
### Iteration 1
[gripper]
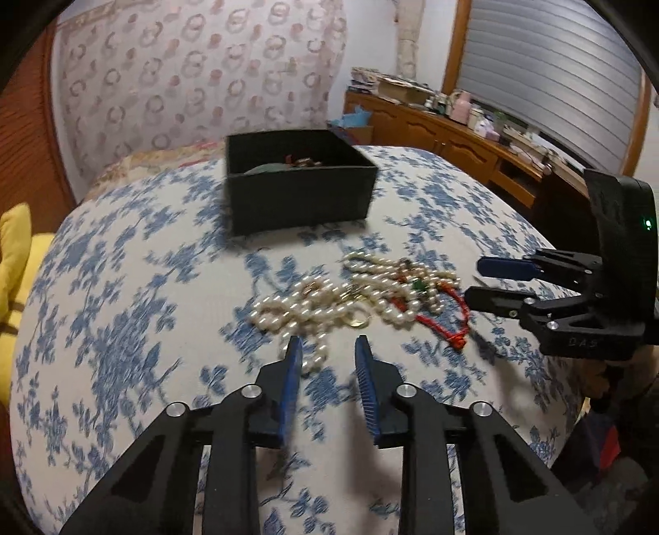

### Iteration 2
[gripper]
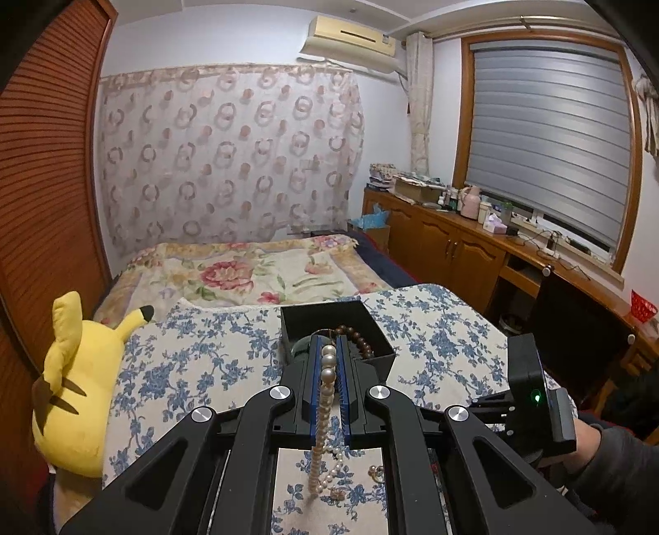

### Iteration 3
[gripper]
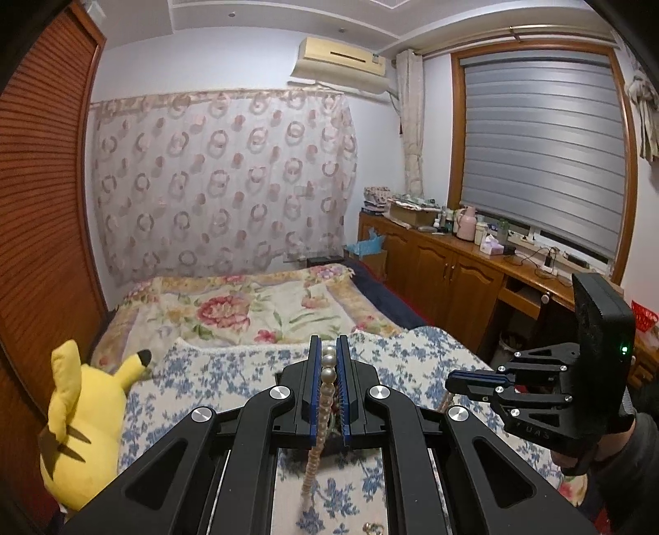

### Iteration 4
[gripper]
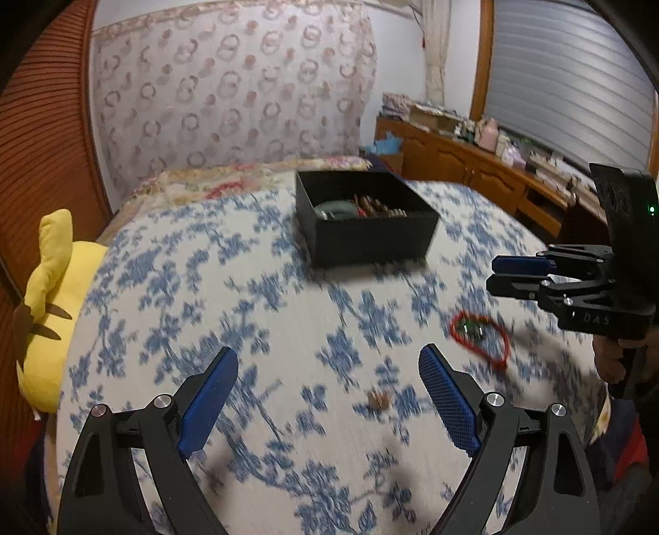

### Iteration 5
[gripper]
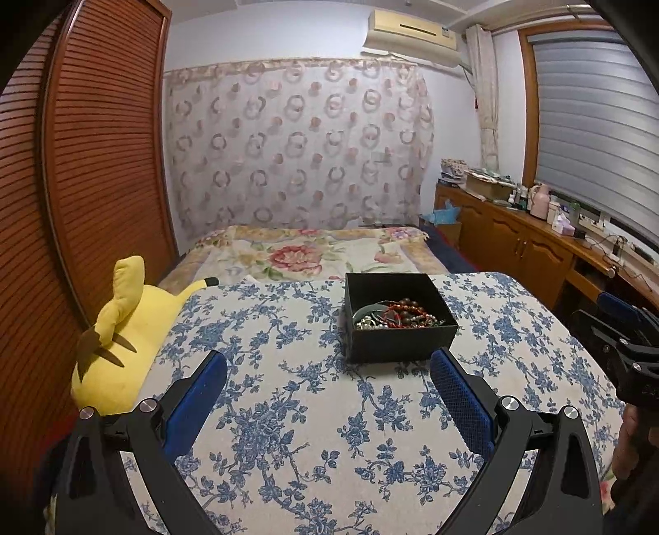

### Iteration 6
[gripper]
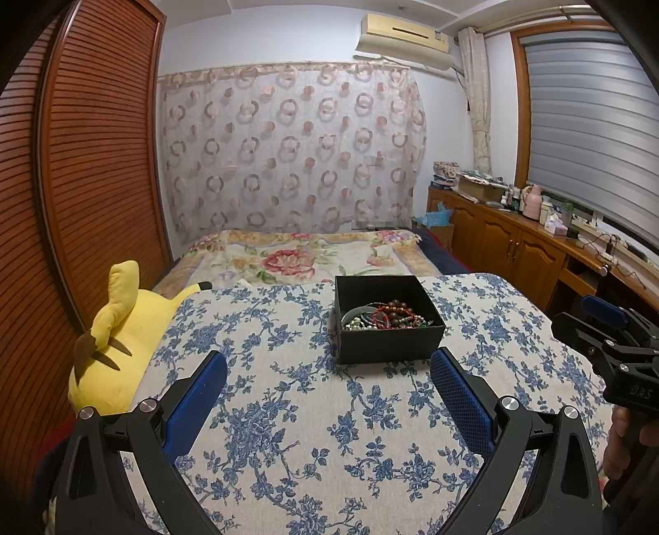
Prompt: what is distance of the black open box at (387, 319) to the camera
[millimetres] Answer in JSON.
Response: {"answer_mm": 343}

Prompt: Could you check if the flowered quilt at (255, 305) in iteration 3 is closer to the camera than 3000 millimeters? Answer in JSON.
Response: {"answer": true}

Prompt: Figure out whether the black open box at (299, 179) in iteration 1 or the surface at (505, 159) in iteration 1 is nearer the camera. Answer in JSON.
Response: {"answer": "black open box at (299, 179) in iteration 1"}

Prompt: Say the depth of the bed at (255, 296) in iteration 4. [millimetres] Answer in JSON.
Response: {"answer_mm": 213}

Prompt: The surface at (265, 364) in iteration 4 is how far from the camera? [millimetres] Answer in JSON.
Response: {"answer_mm": 168}

